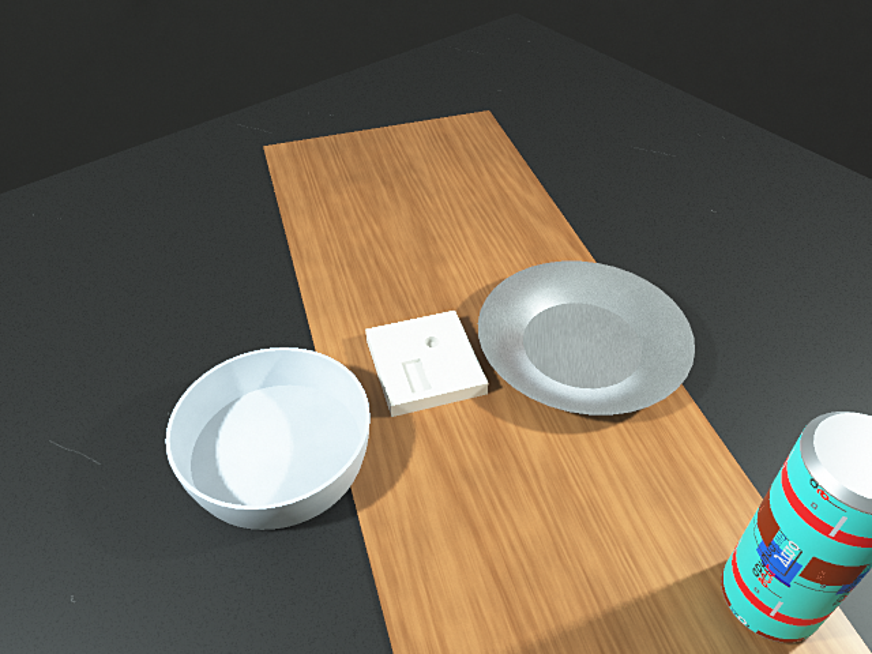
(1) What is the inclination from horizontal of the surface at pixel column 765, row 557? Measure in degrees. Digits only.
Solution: 90
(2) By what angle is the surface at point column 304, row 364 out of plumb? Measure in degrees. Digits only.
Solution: 8
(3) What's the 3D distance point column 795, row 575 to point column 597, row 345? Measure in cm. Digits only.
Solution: 22.2
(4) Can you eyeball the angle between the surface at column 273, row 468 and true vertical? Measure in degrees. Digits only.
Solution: 90
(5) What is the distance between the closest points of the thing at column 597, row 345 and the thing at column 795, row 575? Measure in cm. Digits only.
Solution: 10.0
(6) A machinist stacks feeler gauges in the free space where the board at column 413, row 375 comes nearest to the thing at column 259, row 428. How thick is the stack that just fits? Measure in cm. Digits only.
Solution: 1.8
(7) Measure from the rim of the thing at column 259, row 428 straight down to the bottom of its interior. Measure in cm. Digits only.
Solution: 3.0
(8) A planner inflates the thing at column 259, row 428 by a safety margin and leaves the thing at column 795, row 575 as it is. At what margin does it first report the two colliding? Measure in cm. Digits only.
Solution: 21.3
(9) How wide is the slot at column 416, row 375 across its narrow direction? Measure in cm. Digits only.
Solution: 1.4
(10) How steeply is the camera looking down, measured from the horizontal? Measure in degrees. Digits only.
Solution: 45
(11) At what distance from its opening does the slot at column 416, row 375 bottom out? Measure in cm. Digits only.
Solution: 0.4
